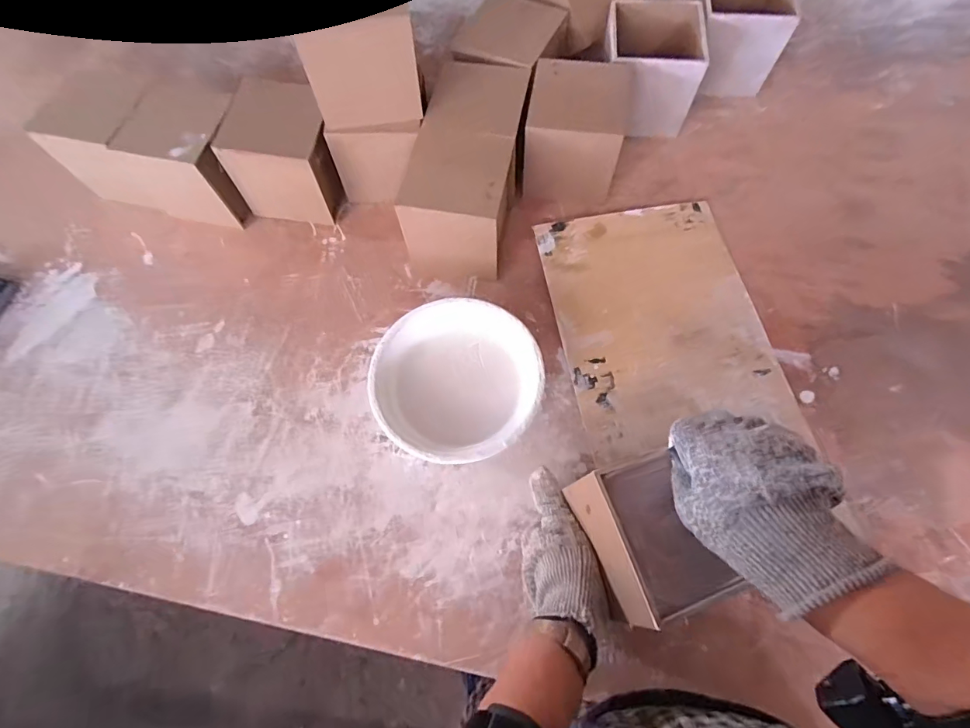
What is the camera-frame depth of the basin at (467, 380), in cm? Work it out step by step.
Edge pixels: (366, 380), (545, 380)
Real span across the line of sight ≈ 18.9 cm
Span in the image = 545 - 366 = 179 px
Focal length ≈ 450 px
Distance from the camera = focal length × real span / span in the image = 450 × 18.9 / 179 = 47.5 cm
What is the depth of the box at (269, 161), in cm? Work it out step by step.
Edge pixels: (277, 81), (277, 219)
Real span across the line of sight ≈ 17.1 cm
Span in the image = 219 - 81 = 138 px
Distance from the camera = focal length × real span / span in the image = 450 × 17.1 / 138 = 55.8 cm
